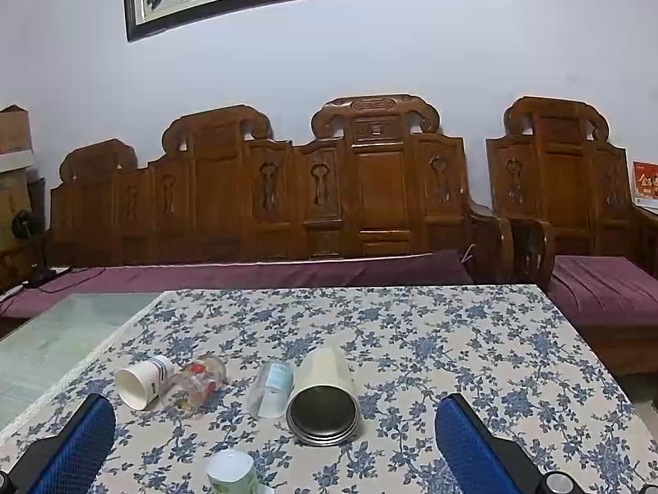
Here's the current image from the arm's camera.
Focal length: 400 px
(1) Would the lens need a longer focus distance for the green lime-print cup at x=232, y=469 than for the white paper cup at x=139, y=384?
Solution: no
(2) Which direction of camera yaw, right or left, would bring the white paper cup at x=139, y=384 closer to the middle of the image?
Solution: left
(3) A crop window starts centred on the image; to bring it closer to the white paper cup at x=139, y=384, should it slide left or right?
Solution: left
